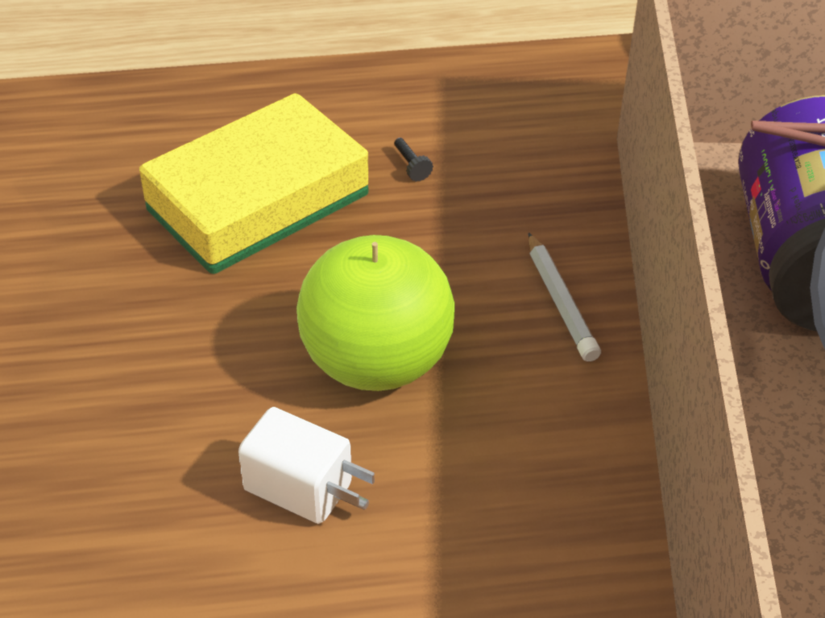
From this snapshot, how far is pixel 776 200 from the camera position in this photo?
0.639 meters

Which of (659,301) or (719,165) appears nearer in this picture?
(659,301)

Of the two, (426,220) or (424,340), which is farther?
(426,220)

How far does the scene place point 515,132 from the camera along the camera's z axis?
0.765 meters

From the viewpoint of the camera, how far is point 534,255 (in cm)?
68.7

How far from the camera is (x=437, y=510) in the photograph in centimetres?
58.7

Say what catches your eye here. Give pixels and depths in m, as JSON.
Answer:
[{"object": "sponge", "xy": [254, 182], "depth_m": 0.688}, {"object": "plug", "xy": [299, 466], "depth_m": 0.563}]

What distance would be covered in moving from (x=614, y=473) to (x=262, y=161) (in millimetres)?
242

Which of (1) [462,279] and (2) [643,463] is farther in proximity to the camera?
(1) [462,279]

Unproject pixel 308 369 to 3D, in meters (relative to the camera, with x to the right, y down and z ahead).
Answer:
(-0.049, 0.029, 0.642)

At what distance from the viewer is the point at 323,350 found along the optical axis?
0.600 meters

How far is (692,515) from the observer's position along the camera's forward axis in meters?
0.526

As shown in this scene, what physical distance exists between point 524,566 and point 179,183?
264mm

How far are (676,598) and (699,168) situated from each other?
272 millimetres

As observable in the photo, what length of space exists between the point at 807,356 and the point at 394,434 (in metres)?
0.200

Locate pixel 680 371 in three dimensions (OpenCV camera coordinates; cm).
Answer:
(10.9, 2.5, 55.7)

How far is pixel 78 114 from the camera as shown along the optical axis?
2.535ft

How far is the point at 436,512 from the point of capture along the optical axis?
587 millimetres
